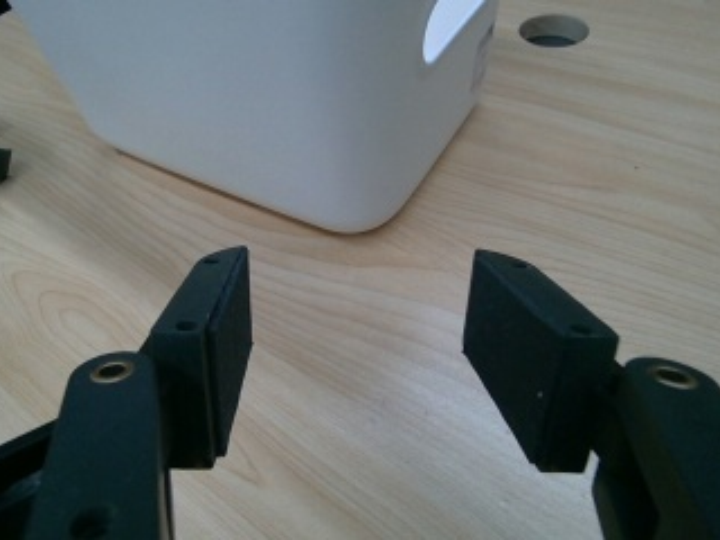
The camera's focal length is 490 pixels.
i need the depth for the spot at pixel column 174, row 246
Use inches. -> around 11.0 inches
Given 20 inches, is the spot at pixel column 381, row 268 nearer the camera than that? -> yes
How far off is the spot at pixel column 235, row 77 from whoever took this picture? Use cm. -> around 20.4 centimetres
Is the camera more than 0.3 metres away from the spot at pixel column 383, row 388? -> no
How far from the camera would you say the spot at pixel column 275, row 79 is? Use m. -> around 0.194 metres
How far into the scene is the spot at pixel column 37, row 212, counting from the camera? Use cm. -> around 30.9 centimetres
